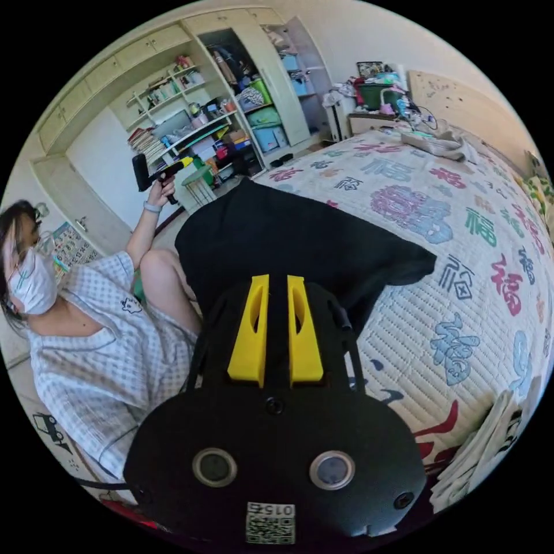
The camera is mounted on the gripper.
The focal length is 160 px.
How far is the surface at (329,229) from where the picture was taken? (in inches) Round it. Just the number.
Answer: 11
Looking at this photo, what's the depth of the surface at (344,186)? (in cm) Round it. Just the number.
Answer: 35
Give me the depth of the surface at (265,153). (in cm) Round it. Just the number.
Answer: 183
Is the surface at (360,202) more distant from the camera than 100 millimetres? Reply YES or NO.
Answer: YES.
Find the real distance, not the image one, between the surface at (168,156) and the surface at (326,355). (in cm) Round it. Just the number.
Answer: 224
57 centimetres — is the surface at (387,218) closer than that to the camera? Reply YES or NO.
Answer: YES.
